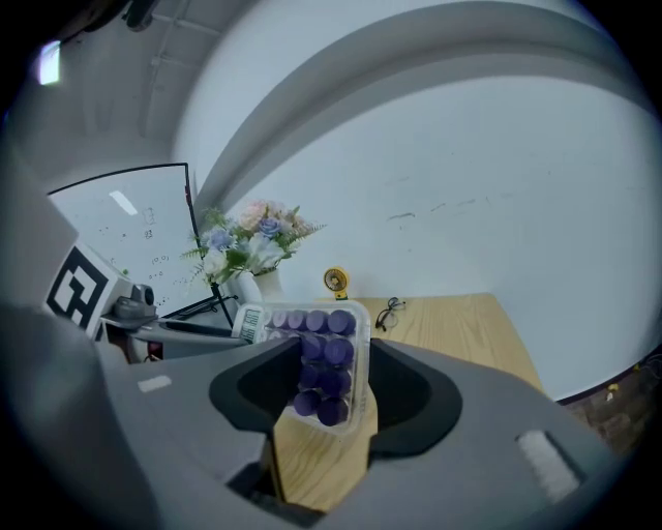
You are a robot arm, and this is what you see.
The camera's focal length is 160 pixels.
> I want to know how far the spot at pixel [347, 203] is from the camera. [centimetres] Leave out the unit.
47.0
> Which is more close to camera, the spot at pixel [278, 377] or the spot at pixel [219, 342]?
spot at pixel [278, 377]
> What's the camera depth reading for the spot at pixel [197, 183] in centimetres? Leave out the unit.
72.4
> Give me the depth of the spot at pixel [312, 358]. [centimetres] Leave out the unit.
10.2
